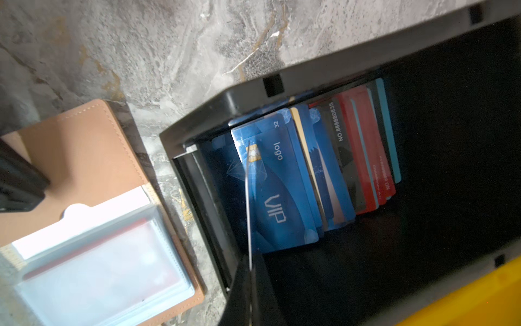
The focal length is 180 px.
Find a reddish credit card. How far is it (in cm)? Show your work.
Position in the image: (355, 135)
Opposite edges: (346, 91), (368, 211)
Size in pixels = √((368 - 346)² + (211 - 91)²) = 122 px
Real size ≈ 8.9 cm
Distance = focal length × real size / size in pixels = 180 × 8.9 / 122 = 13.1 cm
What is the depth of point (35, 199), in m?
0.106
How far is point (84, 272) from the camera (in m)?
0.126
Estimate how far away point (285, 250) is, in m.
0.141
